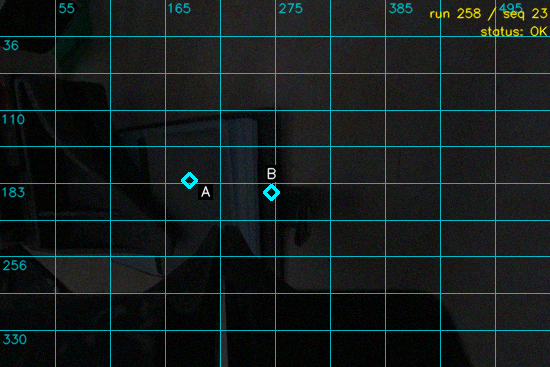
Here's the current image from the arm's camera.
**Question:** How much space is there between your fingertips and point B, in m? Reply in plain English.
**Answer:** About 0.033 meters.

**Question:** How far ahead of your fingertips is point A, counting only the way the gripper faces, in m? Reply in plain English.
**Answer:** About 0.047 meters, forward only.

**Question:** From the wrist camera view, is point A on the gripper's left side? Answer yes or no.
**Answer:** yes

